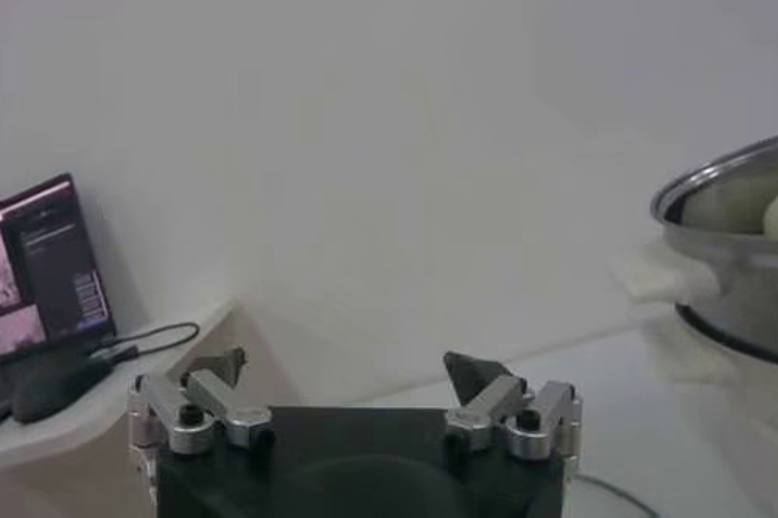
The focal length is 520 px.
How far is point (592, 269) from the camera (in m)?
0.678
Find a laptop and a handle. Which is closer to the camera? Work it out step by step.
Laptop: at (3, 269), depth ≈ 82.5 cm
Handle: at (660, 276), depth ≈ 31.9 cm
Depths: 31.9 < 82.5
Closer to the camera: handle
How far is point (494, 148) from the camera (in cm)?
67.6
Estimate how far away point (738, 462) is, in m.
0.402
